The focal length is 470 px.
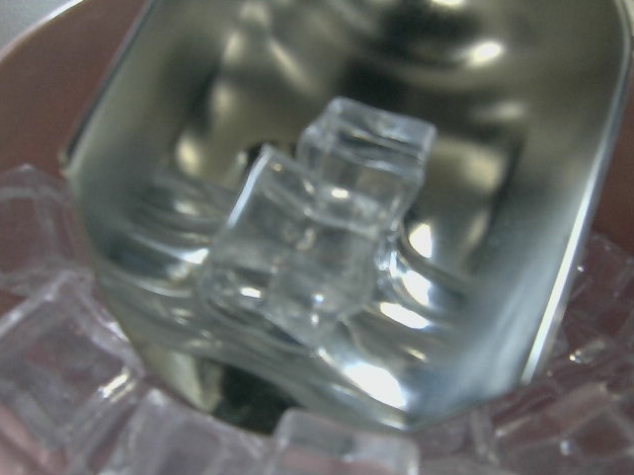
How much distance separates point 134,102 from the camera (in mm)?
146

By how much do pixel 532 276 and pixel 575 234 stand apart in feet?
0.055

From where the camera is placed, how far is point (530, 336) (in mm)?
120

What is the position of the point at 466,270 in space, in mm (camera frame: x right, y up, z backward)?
(44, -10, -140)

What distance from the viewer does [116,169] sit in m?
0.146

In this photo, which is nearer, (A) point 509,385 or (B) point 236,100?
(A) point 509,385

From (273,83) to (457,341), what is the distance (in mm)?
100

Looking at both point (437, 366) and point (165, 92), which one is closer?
point (437, 366)

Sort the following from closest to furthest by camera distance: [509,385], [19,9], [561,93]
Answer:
[509,385], [561,93], [19,9]

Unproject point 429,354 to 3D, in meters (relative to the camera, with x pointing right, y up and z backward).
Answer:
(0.030, -0.031, -0.125)

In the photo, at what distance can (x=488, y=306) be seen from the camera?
0.130m

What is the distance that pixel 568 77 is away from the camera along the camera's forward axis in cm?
13.9

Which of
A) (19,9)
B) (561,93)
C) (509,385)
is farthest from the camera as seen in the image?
(19,9)

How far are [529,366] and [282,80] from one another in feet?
0.373

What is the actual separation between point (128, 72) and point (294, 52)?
0.053m

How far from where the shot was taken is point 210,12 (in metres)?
0.148

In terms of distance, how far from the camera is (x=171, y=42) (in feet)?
0.480

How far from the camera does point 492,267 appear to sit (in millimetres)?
137

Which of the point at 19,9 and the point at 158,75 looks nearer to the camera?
the point at 158,75

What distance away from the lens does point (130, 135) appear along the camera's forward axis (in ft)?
0.482

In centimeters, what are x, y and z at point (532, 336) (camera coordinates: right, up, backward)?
(5.5, -2.5, -11.9)

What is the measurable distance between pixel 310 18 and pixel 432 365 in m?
0.114
